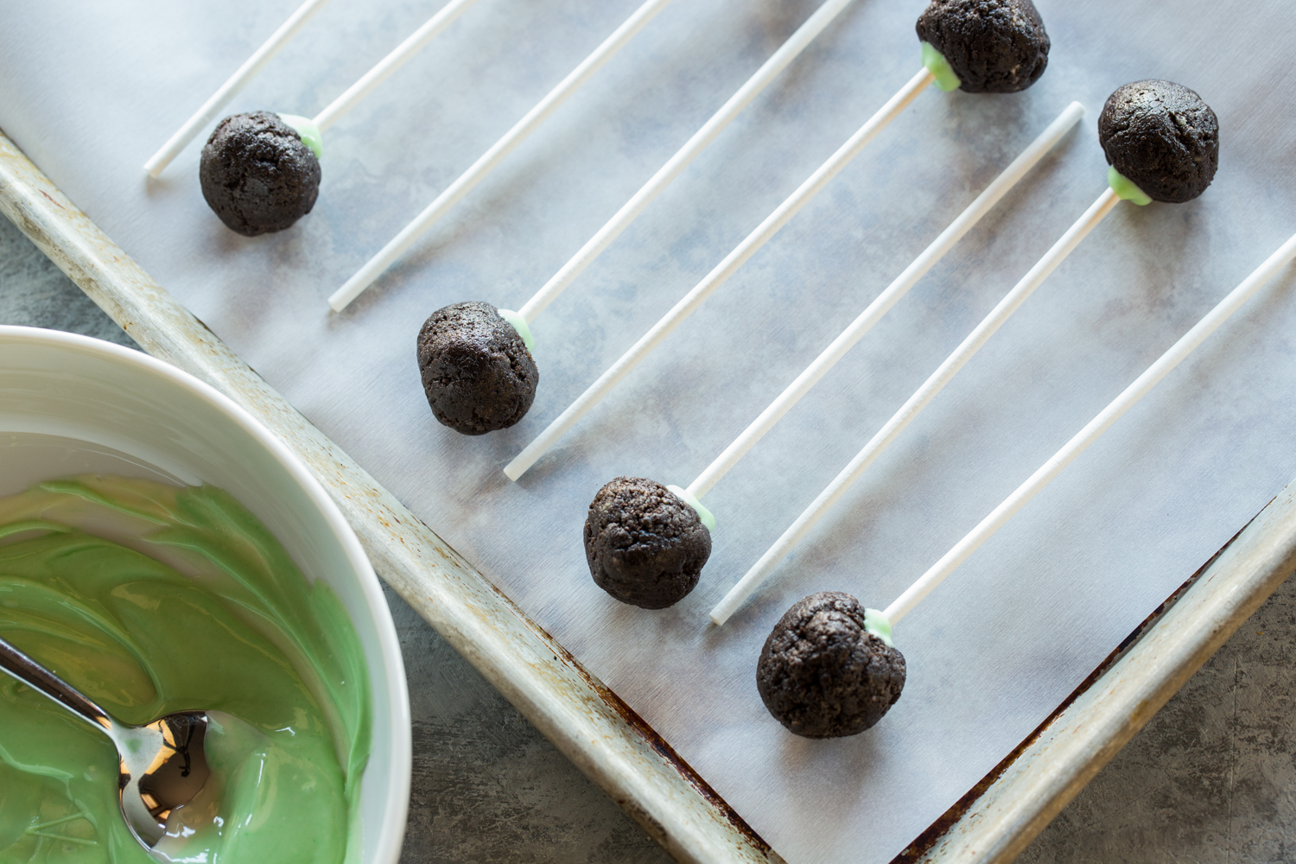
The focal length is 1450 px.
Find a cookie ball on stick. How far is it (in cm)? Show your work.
Location: (949, 368)
Endpoints: (715, 620), (1205, 108)
Span in the image = √((1205 - 715)² + (620 - 108)²) = 709 px
Actual span ≈ 16.6 cm
Depth = focal length · actual span / span in the image = 1450 · 16.6 / 709 = 33.9 cm
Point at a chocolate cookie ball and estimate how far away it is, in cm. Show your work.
Location: (827, 669)
Endpoints: (788, 610), (867, 727)
Span in the image = √((867 - 788)² + (727 - 610)²) = 141 px
Actual span ≈ 3.1 cm
Depth = focal length · actual span / span in the image = 1450 · 3.1 / 141 = 31.9 cm
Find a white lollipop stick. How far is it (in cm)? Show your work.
Location: (718, 275)
Endpoints: (508, 477), (928, 73)
Span in the image = √((928 - 508)² + (477 - 73)²) = 583 px
Actual span ≈ 13.9 cm
Depth = focal length · actual span / span in the image = 1450 · 13.9 / 583 = 34.6 cm
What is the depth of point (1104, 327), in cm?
34.8
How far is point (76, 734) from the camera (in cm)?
30.6
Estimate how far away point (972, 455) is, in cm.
34.4
